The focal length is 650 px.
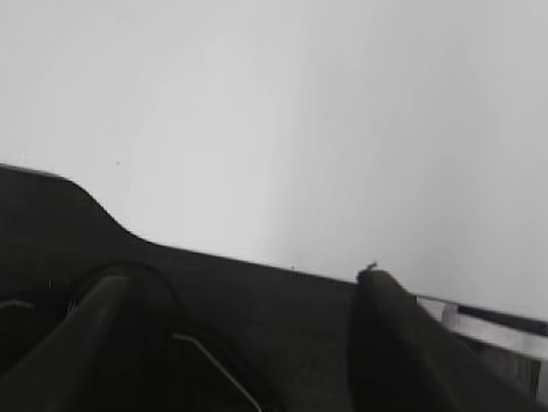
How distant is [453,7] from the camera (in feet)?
1.03

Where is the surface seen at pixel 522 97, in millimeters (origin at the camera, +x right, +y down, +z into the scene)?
(115, -50, 308)

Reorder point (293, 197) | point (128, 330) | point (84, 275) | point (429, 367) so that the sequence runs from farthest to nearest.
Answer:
point (84, 275) > point (293, 197) > point (128, 330) > point (429, 367)

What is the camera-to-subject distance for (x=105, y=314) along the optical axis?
9.9 centimetres

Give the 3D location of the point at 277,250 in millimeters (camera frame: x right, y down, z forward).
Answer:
(2, 21, 304)

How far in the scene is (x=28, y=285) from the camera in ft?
3.23

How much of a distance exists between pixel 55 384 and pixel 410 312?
53mm

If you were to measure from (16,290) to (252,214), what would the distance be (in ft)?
2.58

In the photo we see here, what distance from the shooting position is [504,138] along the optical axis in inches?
12.03

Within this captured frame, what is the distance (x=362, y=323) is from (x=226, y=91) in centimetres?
22.3

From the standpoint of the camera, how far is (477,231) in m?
0.30

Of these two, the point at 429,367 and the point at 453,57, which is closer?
the point at 429,367

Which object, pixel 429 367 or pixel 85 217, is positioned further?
pixel 85 217

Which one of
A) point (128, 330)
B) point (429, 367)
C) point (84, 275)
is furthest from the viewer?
point (84, 275)

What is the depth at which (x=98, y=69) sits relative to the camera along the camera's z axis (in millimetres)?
322

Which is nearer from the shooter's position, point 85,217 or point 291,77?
point 291,77

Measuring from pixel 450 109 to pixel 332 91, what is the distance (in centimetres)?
5.6

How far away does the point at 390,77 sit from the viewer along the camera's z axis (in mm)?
312

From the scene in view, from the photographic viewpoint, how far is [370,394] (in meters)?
0.11

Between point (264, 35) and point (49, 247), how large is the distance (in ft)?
2.51

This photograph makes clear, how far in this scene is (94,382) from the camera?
0.298 ft

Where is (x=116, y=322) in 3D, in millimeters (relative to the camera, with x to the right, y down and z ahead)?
(-24, 18, 101)
